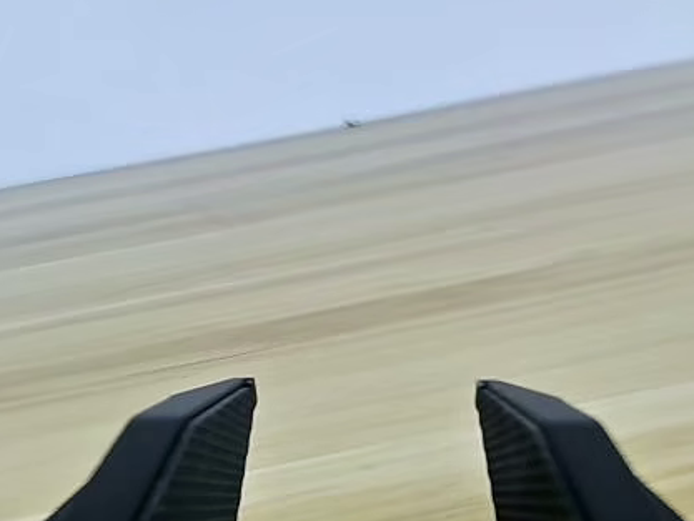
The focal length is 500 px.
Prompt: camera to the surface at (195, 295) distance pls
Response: I'd estimate 13.9 in.

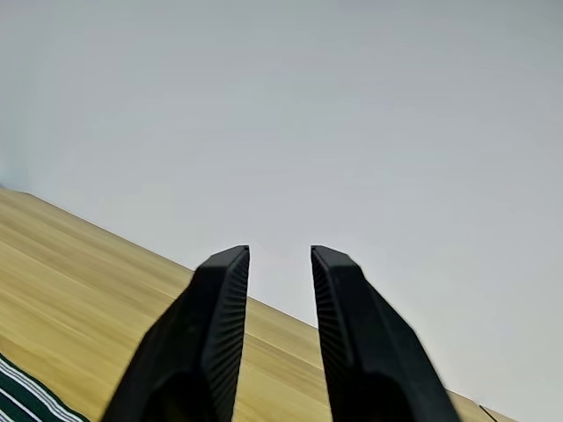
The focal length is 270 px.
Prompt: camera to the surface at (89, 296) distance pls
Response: I'd estimate 17.5 in.

